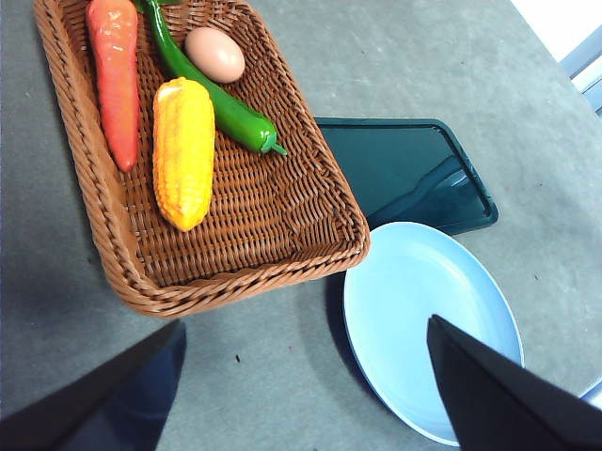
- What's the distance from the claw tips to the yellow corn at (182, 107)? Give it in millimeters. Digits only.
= 255
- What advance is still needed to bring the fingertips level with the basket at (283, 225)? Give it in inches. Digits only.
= 9.8
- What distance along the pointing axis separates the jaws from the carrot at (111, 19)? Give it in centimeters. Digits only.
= 25.7
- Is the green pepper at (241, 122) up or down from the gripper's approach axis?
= up
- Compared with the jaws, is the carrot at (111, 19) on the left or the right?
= left
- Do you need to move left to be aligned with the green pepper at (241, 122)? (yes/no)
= Yes
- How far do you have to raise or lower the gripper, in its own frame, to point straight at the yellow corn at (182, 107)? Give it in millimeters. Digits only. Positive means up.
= 41
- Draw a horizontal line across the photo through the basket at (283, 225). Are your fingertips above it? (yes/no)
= No
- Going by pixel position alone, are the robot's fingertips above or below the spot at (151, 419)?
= Above
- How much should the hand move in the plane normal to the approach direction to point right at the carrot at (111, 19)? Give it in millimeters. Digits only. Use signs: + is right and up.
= (-151, 105)
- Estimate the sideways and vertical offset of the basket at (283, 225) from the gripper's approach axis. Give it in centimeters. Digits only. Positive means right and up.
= (-2.3, -6.0)
